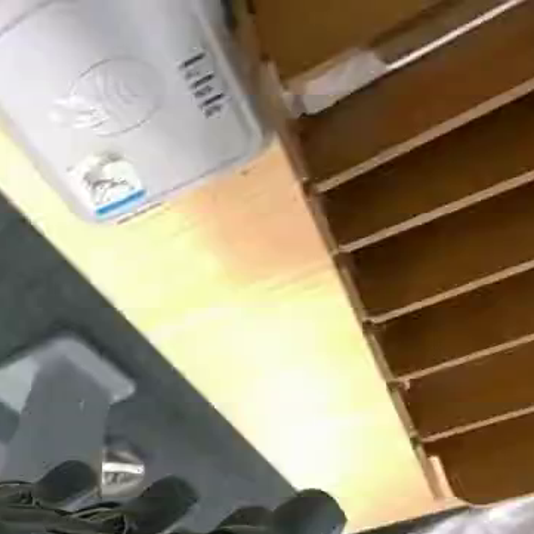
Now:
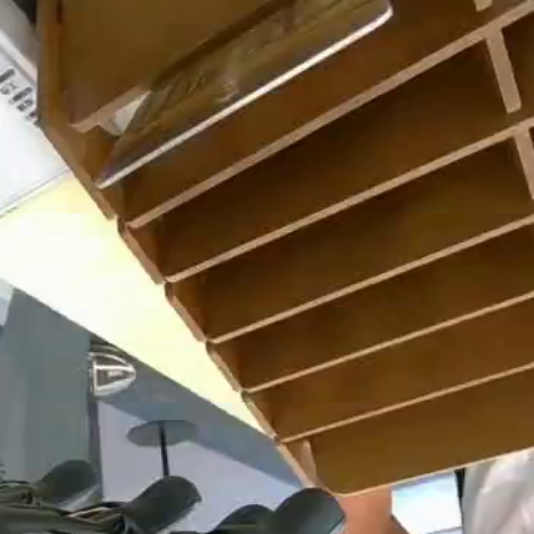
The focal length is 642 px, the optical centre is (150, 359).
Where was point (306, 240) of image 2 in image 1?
[470, 227]
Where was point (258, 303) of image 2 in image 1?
[422, 283]
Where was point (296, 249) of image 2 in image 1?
[459, 235]
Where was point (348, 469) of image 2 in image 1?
[485, 478]
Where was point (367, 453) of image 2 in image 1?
[507, 461]
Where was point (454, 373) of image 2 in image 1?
out of view
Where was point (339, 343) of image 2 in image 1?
[497, 331]
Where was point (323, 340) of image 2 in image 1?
[479, 329]
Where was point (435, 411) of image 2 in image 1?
out of view
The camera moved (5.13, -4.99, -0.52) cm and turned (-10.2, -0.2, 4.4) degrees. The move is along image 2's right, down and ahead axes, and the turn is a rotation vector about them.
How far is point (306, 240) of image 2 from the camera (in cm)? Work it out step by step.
Same point in image 1: (470, 227)
Lens distortion: small
With the camera's turn undone = (470, 227) rotated by (10.2, 0.2, -4.4) degrees = (475, 75)
Disparity in x = 475 − 306 = 169 px
Pixels from centre = 475 − 150 = 325 px
Depth = (focal length × move right − pixels from centre × move ahead) / disparity = (642 × 5.13 − 325 × (-0.52)) / 169 = (3293.46 − (-169)) / 169 = 3462.46 / 169 = 20.5 cm
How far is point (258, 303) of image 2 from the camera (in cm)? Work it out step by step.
Same point in image 1: (422, 283)
Lens distortion: small
With the camera's turn undone = (422, 283) rotated by (10.2, 0.2, -4.4) degrees = (425, 141)
Disparity in x = 425 − 258 = 167 px
Pixels from centre = 425 − 150 = 275 px
Depth = (focal length × move right − pixels from centre × move ahead) / disparity = (642 × 5.13 − 275 × (-0.52)) / 167 = (3293.46 − (-143)) / 167 = 3436.46 / 167 = 20.6 cm
